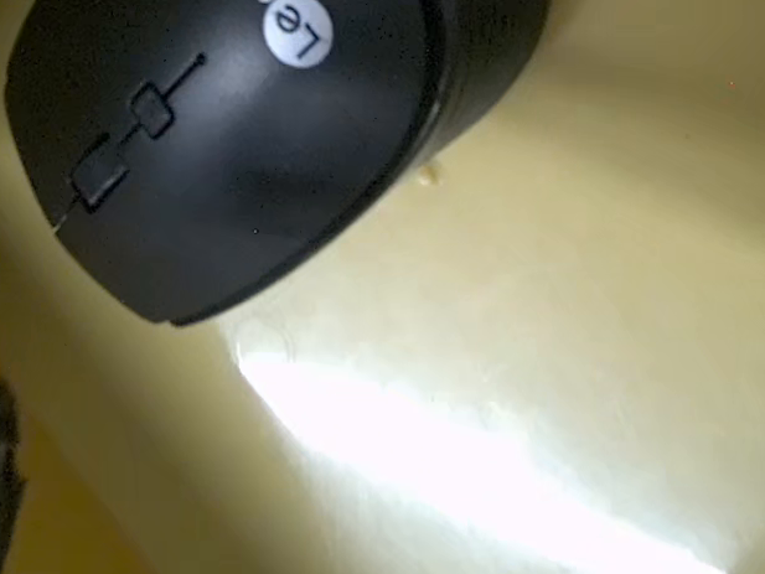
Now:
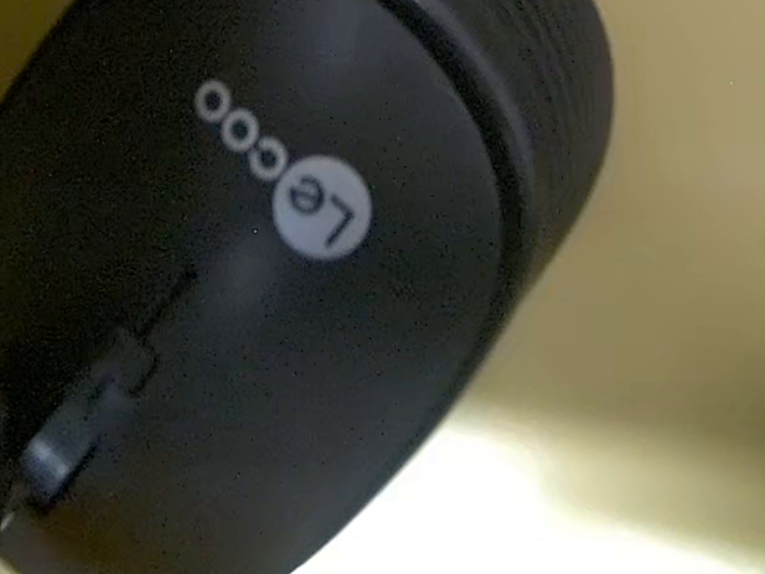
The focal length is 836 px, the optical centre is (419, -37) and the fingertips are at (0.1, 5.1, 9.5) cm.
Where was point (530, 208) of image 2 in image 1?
[448, 57]
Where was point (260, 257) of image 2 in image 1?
[251, 56]
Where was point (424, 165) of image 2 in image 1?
[374, 12]
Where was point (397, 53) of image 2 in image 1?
out of view
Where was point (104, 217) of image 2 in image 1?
[149, 10]
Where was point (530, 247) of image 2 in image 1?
[448, 85]
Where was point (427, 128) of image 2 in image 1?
out of view
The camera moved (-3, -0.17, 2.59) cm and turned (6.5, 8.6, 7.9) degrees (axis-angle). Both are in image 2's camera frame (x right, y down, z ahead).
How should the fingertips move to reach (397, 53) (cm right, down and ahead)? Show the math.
Match in image 1: out of view, so can't triangulate
Estimated depth ≈ 8.8 cm
Right of the camera = (x - centre x) × depth / focal length = (397 - 419) × 8.8 / 836 = -0.2 cm
Down from the camera = (y - centre y) × depth / focal length = (53 - (-37)) × 8.8 / 836 = 0.9 cm
Offset = (right, down, depth) - fingertips = (-0.2, 0.9, 8.8) - (0.1, 5.1, 9.5) = (-0.3, -4.2, -0.7) cm
If I closed now, would that point be between the fingertips? no
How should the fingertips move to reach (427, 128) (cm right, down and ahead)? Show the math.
Match in image 1: out of view, so can't triangulate
Estimated depth ≈ 8.7 cm
Right of the camera = (x - centre x) × depth / focal length = (427 - 419) × 8.7 / 836 = 0.1 cm
Down from the camera = (y - centre y) × depth / focal length = (128 - (-37)) × 8.7 / 836 = 1.7 cm
Offset = (right, down, depth) - fingertips = (0.1, 1.7, 8.7) - (0.1, 5.1, 9.5) = (0.0, -3.4, -0.8) cm
If I closed now, would that point be between the fingertips? no
